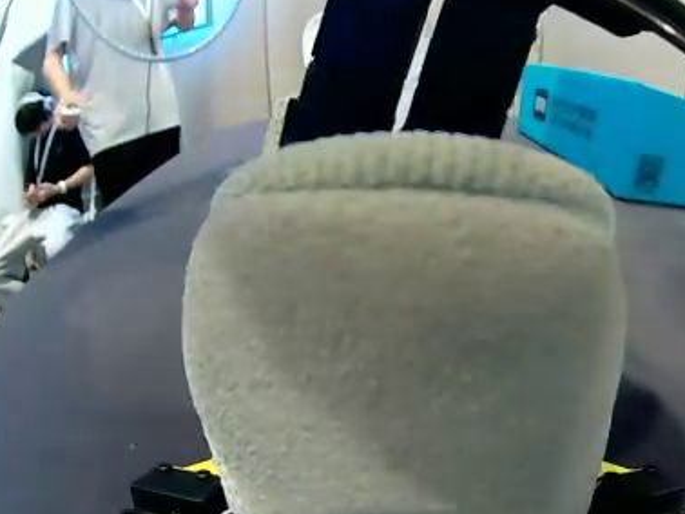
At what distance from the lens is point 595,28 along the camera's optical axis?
130.3 centimetres

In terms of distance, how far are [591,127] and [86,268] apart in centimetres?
58.1

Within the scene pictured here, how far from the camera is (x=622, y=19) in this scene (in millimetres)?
63

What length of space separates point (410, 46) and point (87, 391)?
220 millimetres

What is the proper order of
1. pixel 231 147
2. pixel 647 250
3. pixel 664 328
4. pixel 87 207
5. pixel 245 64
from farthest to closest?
pixel 245 64 → pixel 87 207 → pixel 231 147 → pixel 647 250 → pixel 664 328

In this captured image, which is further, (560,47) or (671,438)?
(560,47)

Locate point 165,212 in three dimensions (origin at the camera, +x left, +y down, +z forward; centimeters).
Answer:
(19.7, -5.4, 39.2)

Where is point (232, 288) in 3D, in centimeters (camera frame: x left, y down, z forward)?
(1.4, 0.4, 4.7)

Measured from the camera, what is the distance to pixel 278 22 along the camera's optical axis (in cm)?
163.5

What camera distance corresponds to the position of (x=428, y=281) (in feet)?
0.136

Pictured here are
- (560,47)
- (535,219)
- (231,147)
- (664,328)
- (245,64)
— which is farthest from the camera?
(245,64)

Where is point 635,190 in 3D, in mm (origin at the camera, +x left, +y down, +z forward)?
(-323, -89, 336)

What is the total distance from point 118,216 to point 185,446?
0.373 metres

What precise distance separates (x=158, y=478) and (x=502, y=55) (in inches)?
4.51

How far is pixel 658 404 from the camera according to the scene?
0.407 feet

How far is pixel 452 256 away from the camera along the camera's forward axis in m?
0.041

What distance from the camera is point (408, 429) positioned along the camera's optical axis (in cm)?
4.2

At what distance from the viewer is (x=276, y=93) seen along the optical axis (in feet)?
5.922

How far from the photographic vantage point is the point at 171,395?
6.57 inches

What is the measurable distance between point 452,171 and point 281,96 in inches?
77.49

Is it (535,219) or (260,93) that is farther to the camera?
(260,93)

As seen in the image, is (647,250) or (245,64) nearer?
(647,250)

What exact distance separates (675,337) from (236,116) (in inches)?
82.14
